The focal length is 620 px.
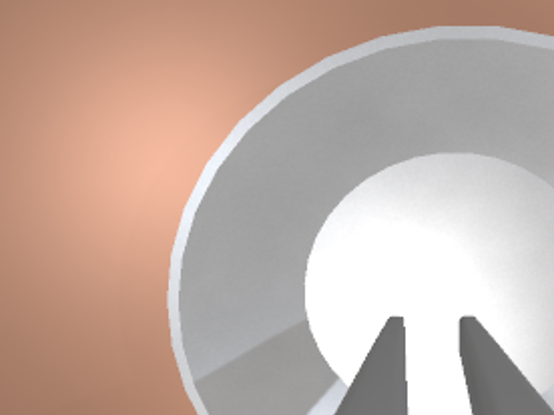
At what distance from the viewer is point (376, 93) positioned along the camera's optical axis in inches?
6.20

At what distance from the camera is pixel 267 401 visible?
0.192 m

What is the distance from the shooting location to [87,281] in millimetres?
209

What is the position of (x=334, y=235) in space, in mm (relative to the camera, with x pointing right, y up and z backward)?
(18, -9, -184)

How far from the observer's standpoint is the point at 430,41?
5.69 inches

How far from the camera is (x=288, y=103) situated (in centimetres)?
15.7

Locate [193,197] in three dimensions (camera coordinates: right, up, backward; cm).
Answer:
(-2.0, 0.3, -16.8)

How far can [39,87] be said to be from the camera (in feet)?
0.633

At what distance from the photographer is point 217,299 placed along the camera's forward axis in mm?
182

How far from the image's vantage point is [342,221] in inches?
7.19
